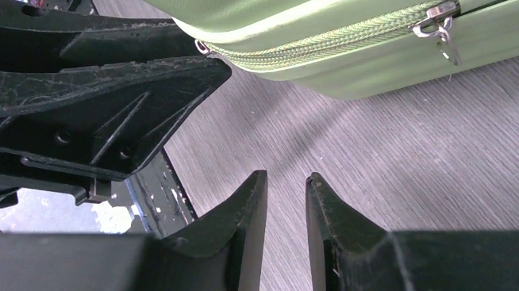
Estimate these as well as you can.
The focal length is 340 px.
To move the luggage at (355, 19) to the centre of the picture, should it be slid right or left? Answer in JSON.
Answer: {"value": "left"}
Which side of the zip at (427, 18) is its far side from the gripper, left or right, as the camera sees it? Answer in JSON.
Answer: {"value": "right"}
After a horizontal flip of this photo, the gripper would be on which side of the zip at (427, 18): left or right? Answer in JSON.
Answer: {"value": "right"}
